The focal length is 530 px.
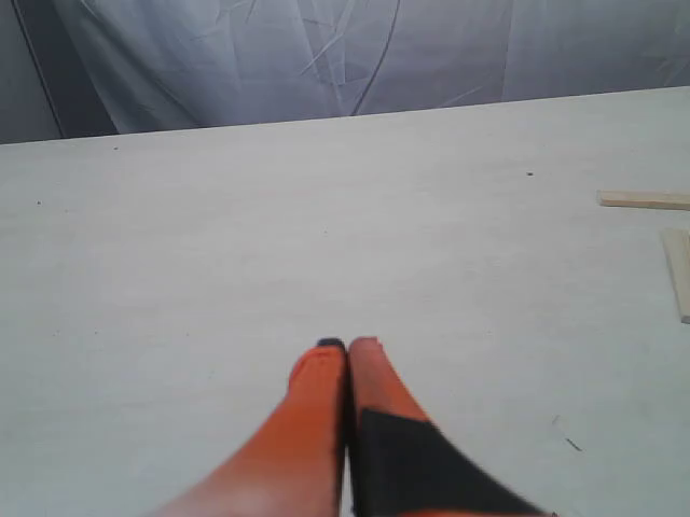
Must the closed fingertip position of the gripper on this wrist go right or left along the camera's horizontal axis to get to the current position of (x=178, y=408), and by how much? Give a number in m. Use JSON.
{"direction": "left", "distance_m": 0.099}

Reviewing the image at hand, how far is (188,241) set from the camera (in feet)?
1.495

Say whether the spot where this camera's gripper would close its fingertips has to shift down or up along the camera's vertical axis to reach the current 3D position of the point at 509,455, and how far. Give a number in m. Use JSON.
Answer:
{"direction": "down", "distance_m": 0.087}

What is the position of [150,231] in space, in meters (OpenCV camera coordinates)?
(-0.170, -0.003, 0.469)

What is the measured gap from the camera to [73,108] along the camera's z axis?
0.855 m

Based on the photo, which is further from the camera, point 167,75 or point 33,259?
point 167,75

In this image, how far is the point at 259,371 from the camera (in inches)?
13.30

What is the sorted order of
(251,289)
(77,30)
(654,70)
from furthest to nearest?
(654,70), (77,30), (251,289)

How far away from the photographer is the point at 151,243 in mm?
454

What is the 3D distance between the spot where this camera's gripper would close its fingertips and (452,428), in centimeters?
20.6

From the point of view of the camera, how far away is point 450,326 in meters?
0.366

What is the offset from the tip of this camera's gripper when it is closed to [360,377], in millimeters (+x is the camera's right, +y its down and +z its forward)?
(1, -6, -23)

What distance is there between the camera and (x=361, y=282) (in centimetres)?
40.6

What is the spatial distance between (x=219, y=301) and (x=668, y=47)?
793 mm

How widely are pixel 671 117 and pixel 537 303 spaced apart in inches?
16.36

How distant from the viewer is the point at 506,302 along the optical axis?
0.385m

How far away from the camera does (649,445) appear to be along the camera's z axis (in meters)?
0.291

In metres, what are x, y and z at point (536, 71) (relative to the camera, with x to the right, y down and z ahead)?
(0.294, -0.248, 0.813)

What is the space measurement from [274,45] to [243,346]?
52.3 centimetres

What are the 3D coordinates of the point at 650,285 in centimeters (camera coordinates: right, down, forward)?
(22.7, 3.8, 39.7)

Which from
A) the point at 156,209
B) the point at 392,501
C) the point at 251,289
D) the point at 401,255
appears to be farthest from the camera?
the point at 156,209

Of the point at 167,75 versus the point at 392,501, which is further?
the point at 167,75

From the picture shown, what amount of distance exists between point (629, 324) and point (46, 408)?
37.6 centimetres

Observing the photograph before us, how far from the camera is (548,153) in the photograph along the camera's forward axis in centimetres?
57.6

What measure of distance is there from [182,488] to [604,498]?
8.39 inches

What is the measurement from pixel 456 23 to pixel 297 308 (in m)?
0.548

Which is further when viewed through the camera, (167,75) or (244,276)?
(167,75)
